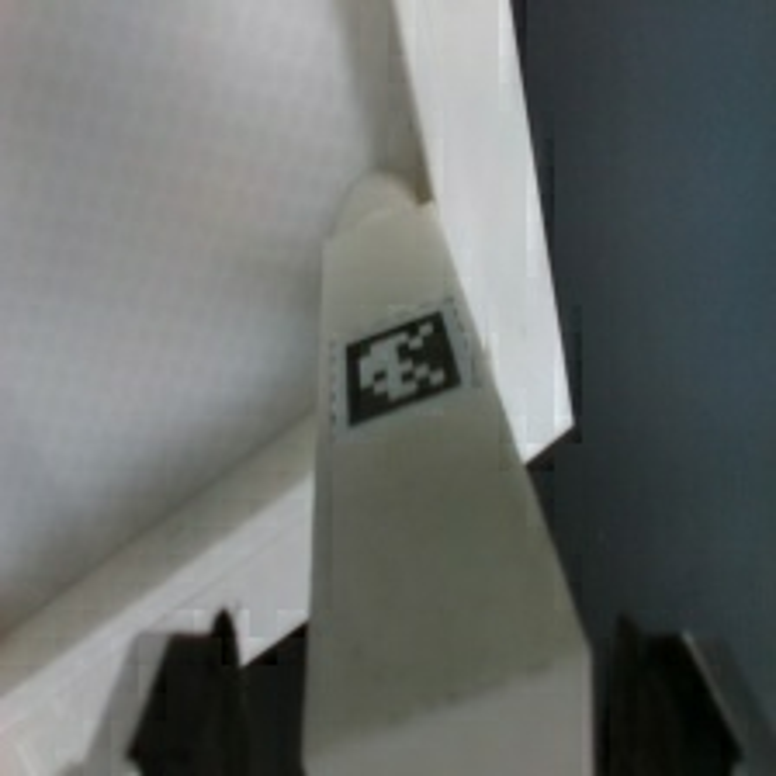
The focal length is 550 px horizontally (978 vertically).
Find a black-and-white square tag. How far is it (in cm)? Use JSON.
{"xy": [403, 365], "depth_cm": 10.7}
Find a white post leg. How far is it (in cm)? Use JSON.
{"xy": [424, 521], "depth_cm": 8.1}
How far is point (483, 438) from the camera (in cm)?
8.8
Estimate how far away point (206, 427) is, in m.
0.190
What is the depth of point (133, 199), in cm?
16.9
